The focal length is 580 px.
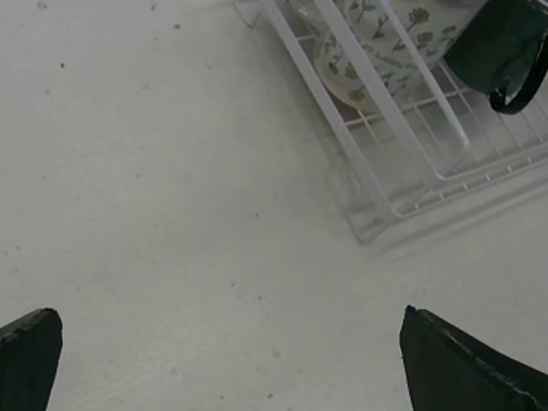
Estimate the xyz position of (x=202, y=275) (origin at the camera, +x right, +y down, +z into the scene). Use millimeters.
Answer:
(-50, 50, 406)

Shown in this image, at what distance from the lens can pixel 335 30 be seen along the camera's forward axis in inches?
16.47

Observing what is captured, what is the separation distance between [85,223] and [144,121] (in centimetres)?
9.6

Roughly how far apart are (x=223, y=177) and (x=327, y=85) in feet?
0.360

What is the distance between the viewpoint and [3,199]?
1.264 feet

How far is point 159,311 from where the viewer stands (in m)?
0.384

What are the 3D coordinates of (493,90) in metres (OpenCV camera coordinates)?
(0.185, -0.096, 0.503)

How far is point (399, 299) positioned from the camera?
0.448 metres

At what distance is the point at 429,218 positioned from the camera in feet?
1.619

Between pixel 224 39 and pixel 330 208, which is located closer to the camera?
pixel 330 208

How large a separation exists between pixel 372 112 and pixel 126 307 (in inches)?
10.12

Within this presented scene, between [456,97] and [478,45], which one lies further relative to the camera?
[456,97]

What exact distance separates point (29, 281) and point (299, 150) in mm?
232

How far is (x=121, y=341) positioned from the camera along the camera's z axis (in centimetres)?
36.7

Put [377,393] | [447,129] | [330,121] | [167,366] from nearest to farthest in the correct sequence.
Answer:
[167,366] → [377,393] → [330,121] → [447,129]

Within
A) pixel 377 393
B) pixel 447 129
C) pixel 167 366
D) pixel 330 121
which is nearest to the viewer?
pixel 167 366

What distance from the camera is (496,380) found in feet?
0.335

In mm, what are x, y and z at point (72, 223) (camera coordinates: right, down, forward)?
(-137, 12, 393)

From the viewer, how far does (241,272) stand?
1.365 feet

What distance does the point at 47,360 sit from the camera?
14.3 centimetres

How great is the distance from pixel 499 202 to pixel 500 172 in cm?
3.2

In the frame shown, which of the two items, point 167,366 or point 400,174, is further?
point 400,174

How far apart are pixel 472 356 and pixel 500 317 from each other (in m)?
0.389
